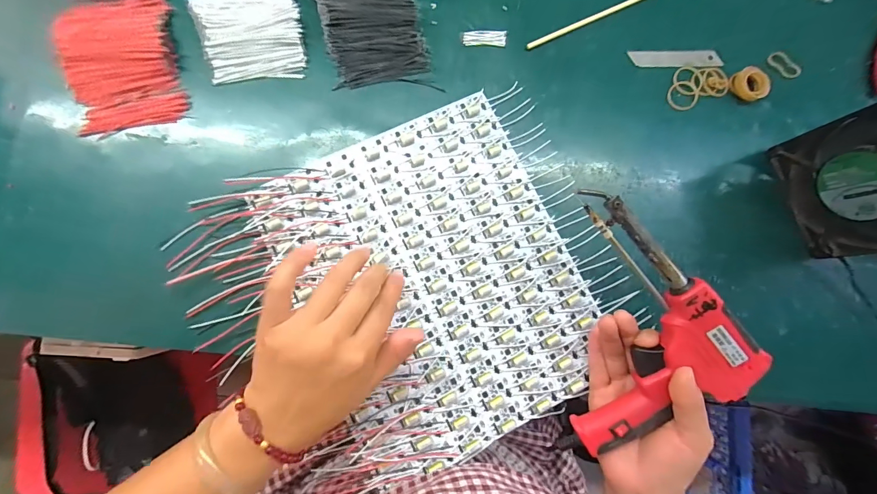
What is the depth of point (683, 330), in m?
0.29
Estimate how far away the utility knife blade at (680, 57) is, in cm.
40.7
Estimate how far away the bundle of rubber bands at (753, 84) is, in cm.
40.5
